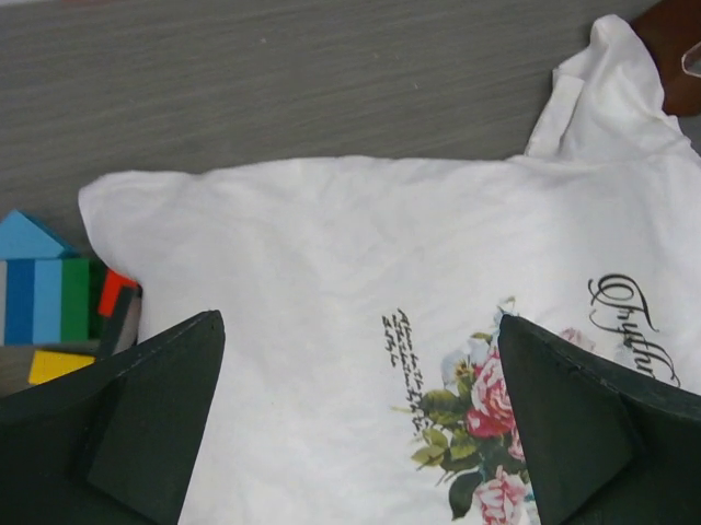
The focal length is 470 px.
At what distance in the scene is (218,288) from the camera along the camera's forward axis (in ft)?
1.328

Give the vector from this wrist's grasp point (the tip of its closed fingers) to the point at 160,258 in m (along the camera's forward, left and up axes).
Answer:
(0.251, 0.161, 0.022)

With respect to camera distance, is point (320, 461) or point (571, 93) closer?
point (320, 461)

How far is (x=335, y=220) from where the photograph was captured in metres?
0.437

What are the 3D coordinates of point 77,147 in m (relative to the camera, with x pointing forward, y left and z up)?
(0.415, 0.236, 0.100)

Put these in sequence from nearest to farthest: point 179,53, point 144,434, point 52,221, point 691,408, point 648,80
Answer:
point 691,408, point 144,434, point 52,221, point 179,53, point 648,80

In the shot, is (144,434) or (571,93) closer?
(144,434)

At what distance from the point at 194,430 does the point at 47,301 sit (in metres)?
0.304

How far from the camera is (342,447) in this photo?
0.411 meters

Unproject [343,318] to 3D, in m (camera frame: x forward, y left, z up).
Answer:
(0.426, 0.006, -0.051)

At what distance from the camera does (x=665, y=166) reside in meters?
0.482

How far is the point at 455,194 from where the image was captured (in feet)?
1.504

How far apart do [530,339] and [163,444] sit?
0.297ft

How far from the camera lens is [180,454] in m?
0.115

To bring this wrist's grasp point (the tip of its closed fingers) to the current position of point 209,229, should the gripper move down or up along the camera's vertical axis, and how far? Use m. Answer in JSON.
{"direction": "up", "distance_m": 0.048}

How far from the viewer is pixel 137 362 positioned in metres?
0.100

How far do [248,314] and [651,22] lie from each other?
0.513 metres

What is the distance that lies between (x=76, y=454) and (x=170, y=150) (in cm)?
39.3

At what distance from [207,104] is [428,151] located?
213 mm

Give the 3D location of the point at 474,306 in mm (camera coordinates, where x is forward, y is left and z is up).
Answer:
(447, -119, -42)

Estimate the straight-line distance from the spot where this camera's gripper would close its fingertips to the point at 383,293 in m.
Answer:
0.287

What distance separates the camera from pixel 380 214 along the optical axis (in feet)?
1.458

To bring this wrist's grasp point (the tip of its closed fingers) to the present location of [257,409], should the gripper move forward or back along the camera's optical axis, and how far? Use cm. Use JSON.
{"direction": "forward", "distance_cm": 25.5}

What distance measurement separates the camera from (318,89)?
456mm

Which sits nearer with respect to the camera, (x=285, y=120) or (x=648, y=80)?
(x=285, y=120)

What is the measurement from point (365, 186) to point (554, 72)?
24.3 centimetres

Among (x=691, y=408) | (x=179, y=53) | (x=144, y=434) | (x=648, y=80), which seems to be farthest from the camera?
(x=648, y=80)
